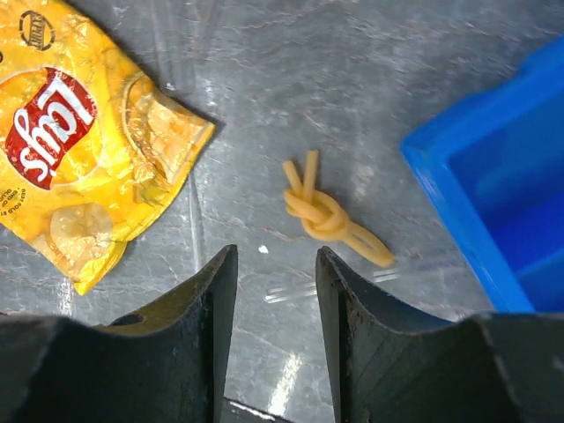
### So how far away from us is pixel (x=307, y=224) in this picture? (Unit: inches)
9.2 in

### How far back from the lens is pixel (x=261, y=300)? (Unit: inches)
11.0 in

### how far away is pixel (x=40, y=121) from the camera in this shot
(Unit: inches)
9.6 in

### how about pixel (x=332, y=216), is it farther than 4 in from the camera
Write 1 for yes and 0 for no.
1

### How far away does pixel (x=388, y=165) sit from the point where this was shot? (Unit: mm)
237 mm

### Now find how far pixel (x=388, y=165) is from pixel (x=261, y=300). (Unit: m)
0.144 m

